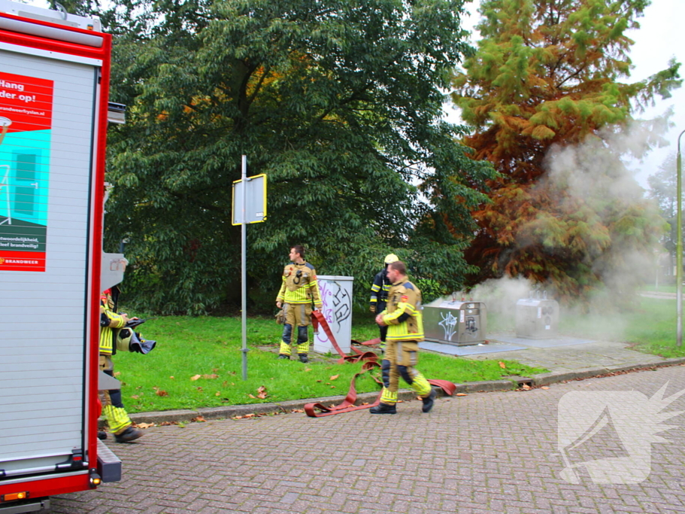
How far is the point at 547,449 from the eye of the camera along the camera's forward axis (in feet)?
17.2

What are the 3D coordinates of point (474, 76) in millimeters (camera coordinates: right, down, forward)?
(4583, -6285, 19275)

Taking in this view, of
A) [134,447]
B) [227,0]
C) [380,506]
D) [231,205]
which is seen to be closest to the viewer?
[380,506]

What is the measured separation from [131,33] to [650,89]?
17.0m

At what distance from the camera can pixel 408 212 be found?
16.5 metres

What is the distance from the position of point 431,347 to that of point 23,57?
31.0ft

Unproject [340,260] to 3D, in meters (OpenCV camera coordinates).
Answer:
(-0.04, 0.08, 14.16)

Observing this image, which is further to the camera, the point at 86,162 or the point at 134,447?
the point at 134,447

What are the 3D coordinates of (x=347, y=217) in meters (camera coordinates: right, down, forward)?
(0.14, -1.02, 14.43)

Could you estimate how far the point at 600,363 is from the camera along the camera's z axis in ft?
33.6

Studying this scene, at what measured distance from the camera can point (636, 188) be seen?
17908 millimetres

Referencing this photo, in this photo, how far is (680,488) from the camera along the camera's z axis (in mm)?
4308

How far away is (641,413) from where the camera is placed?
6.81m

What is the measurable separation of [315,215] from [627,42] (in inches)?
507

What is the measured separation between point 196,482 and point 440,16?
13251 millimetres

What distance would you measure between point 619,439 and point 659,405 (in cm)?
317

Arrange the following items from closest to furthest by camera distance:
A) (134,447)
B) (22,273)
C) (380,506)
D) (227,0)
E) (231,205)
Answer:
(22,273) < (380,506) < (134,447) < (227,0) < (231,205)

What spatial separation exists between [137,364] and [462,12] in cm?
1219

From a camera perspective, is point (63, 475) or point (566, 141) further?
point (566, 141)

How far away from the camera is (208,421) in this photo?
6.16 meters

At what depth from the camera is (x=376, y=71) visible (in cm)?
1478

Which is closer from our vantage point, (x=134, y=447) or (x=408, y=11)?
(x=134, y=447)

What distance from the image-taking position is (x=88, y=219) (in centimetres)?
336
